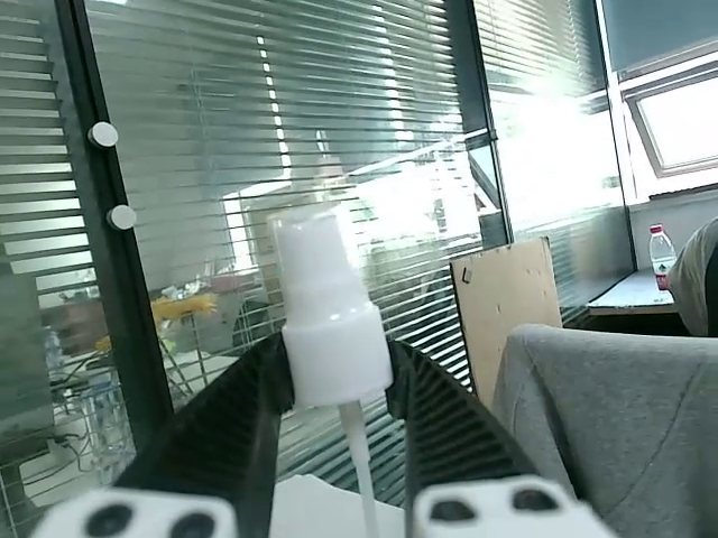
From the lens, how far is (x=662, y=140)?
1.74 metres

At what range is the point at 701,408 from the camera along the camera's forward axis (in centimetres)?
42.2

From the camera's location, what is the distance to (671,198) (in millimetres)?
1720

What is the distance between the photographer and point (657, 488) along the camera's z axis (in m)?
0.44

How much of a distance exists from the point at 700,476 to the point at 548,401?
0.14m

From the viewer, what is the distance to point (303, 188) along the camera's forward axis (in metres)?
0.91

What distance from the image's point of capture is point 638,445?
0.45m

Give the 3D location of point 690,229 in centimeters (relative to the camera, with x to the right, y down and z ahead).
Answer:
(107.4, -13.5, 169.7)

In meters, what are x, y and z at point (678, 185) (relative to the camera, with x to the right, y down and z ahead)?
(1.048, -0.285, 1.722)

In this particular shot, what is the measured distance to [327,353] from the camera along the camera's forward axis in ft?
0.39

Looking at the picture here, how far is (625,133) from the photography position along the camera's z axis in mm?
1793

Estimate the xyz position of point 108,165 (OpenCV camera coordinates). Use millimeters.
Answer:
(-353, -141, 687)

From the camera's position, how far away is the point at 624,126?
179.4cm
